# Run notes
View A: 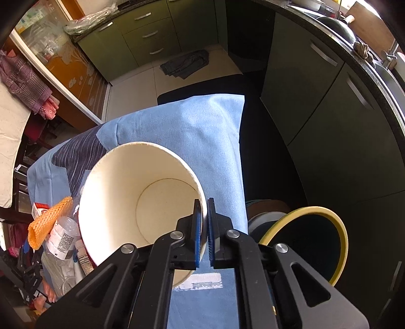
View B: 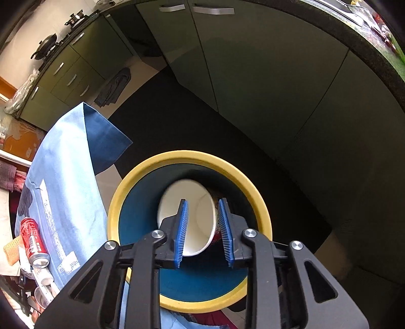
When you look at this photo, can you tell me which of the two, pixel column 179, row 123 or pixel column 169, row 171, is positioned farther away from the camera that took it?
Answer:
pixel column 179, row 123
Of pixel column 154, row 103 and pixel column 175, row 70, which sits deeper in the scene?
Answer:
pixel column 154, row 103
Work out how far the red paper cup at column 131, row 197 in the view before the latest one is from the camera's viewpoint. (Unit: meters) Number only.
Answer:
0.176
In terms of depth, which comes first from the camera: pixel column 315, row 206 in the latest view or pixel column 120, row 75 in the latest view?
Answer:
pixel column 315, row 206 in the latest view
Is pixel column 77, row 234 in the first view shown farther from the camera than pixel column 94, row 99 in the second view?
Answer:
no
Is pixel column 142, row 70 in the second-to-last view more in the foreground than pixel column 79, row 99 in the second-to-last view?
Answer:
no
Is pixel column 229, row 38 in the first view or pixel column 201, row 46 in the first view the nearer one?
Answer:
pixel column 229, row 38 in the first view
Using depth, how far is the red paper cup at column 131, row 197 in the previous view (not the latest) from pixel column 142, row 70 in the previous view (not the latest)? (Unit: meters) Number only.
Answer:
1.707
